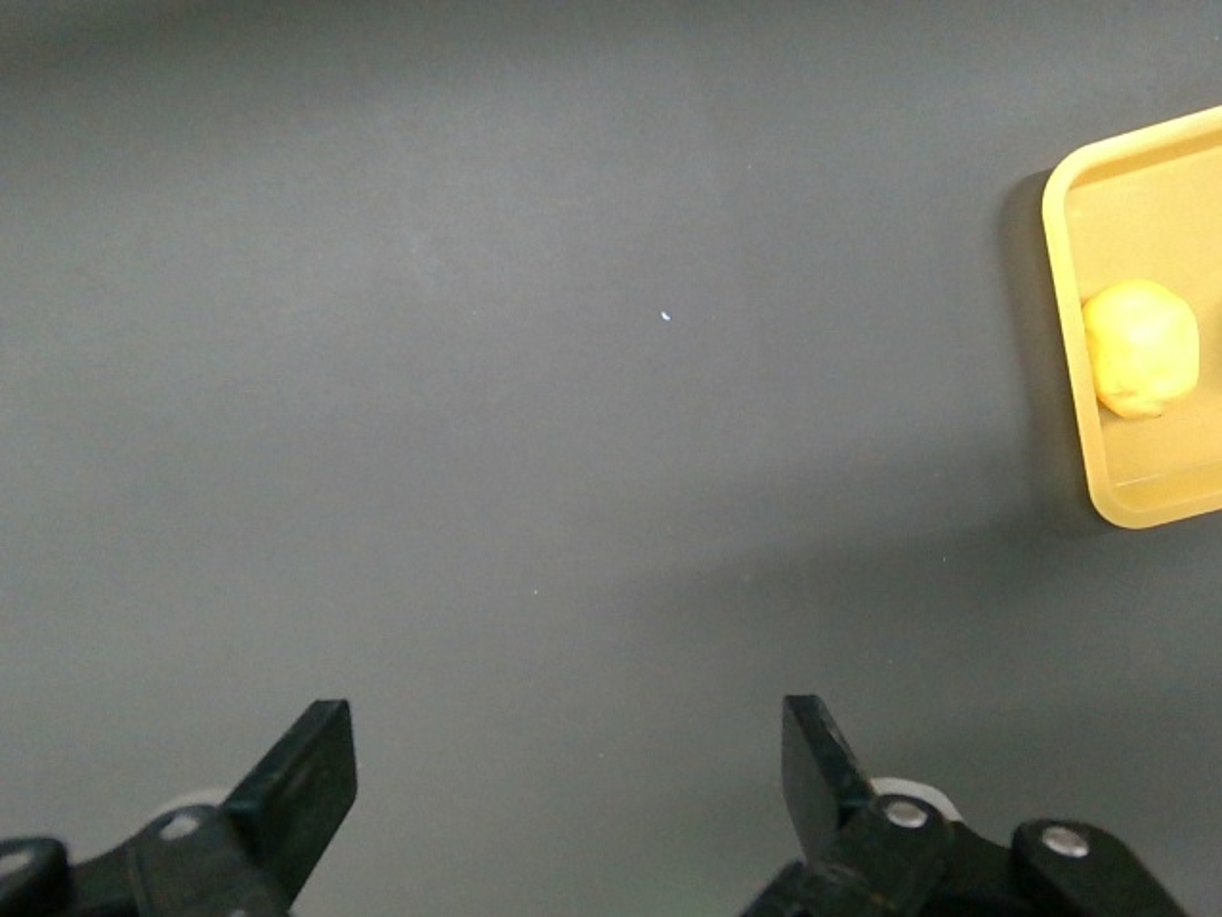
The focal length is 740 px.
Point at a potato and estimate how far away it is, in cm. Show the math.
Position in the image: (1140, 348)
Edge pixels: (1133, 279), (1155, 415)
Size in the image = √((1155 - 1133)² + (415 - 279)²) = 138 px
Actual size ≈ 9.0 cm
Depth = focal length × actual size / size in the image = 740 × 9.0 / 138 = 48.3 cm
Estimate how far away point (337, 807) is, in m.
0.142
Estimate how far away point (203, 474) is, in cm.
55.2
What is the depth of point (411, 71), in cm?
49.8
